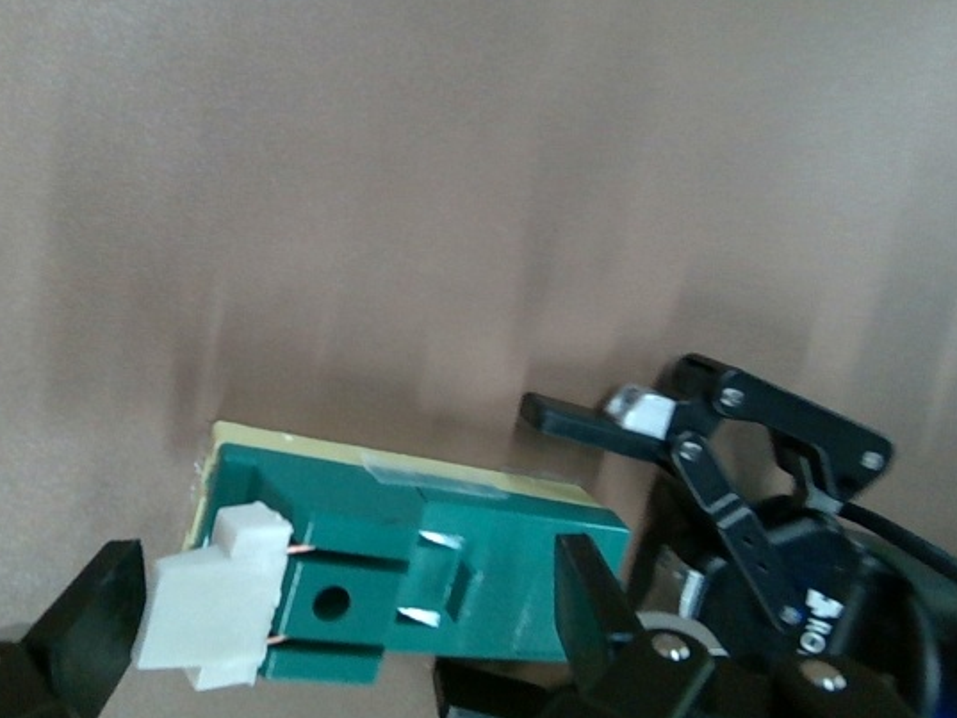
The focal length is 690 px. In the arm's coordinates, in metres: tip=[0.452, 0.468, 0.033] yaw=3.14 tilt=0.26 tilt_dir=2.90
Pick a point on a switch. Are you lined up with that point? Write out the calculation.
Switch: at (412, 571)
Where the gripper would land: (352, 547)
Gap right in the image ~ 0.016 m
Gap up in the image ~ -0.012 m
Image right, in the arm's axes = (cos(yaw), sin(yaw)) = (cos(3.14), sin(3.14)) = (-1.000, 0.002)
Image up, in the arm's axes = (-sin(yaw), cos(yaw)) = (-0.002, -1.000)
Move = gap right * image right + gap up * image up = 0.016 * (-1.000, 0.002) + (-0.012) * (-0.002, -1.000) = (-0.016, 0.012) m
Goal = tip + move = (0.452, 0.468) + (-0.016, 0.012) = (0.436, 0.480) m
Length of the move = sqrt((-0.016)**2 + 0.012**2) = 0.02000 m
Lined up (within 0.02 m)? 0.02000 >= 0.02, so no
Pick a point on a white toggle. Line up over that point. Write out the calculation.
White toggle: at (207, 601)
Where the gripper would land: (352, 547)
Gap right in the image ~ -0.033 m
Gap up in the image ~ 0.001 m
Image right, in the arm's axes = (cos(yaw), sin(yaw)) = (cos(3.14), sin(3.14)) = (-1.000, 0.002)
Image up, in the arm's axes = (-sin(yaw), cos(yaw)) = (-0.002, -1.000)
Move = gap right * image right + gap up * image up = -0.033 * (-1.000, 0.002) + 0.001 * (-0.002, -1.000) = (0.033, -0.001) m
Goal = tip + move = (0.452, 0.468) + (0.033, -0.001) = (0.485, 0.467) m
Length of the move = sqrt(0.033**2 + (-0.001)**2) = 0.033 m
Already lined up (within 0.02 m)? 0.033 >= 0.02, so no
